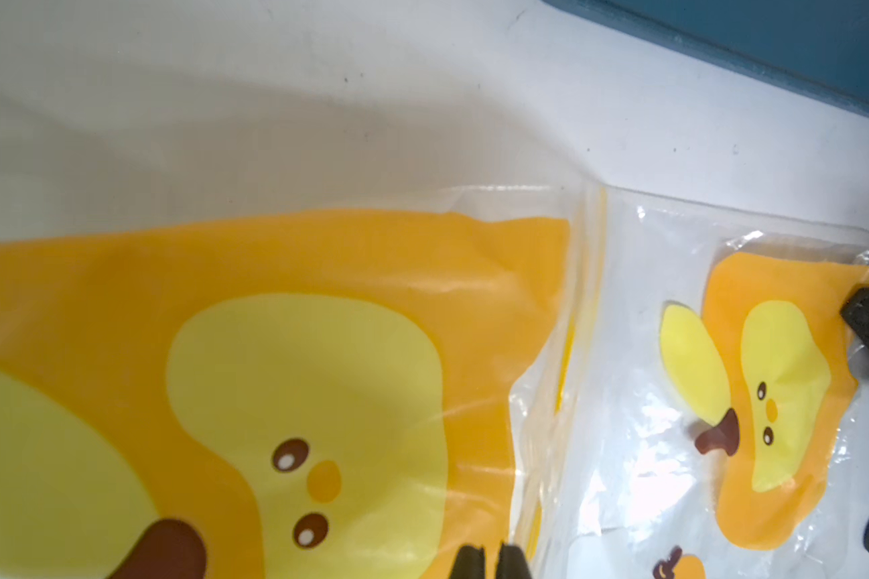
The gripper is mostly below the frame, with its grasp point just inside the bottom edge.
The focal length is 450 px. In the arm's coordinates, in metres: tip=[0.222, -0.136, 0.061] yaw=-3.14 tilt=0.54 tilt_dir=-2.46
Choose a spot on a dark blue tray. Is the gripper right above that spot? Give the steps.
Dark blue tray: pixel (844, 7)
Going straight down, the gripper lands at: (435, 482)
Offset right in the picture ≈ 0.158 m
Offset up in the picture ≈ 0.145 m
Picture right, in the arm's axes = (cos(yaw), sin(yaw)) = (cos(-3.14), sin(-3.14)) = (-1.000, -0.002)
Picture up, in the arm's axes = (-sin(yaw), cos(yaw)) = (0.002, -1.000)
Move = offset right * picture right + offset up * picture up = 0.158 * (-1.000, -0.002) + 0.145 * (0.002, -1.000) = (-0.158, -0.145) m
Target = tip + move = (0.222, -0.136) + (-0.158, -0.145) = (0.064, -0.281) m
Distance to move = sqrt((-0.158)^2 + (-0.145)^2) = 0.214 m
Lined up (within 0.02 m)? 0.214 >= 0.02, so no
